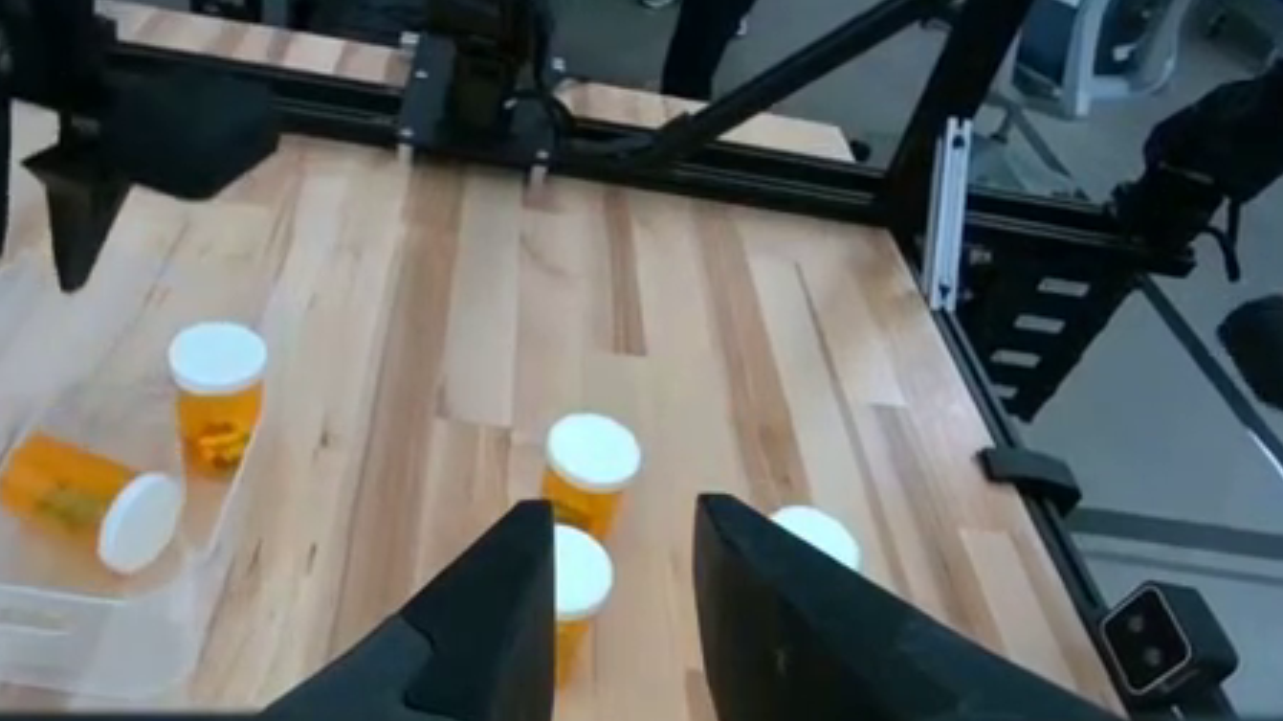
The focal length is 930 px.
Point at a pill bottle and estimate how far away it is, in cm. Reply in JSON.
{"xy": [93, 501], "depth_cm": 41.1}
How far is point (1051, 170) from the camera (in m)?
2.714
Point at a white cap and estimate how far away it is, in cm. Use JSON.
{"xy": [595, 458], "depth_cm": 44.0}
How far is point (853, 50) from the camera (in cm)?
69.0
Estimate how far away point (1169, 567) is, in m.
1.775
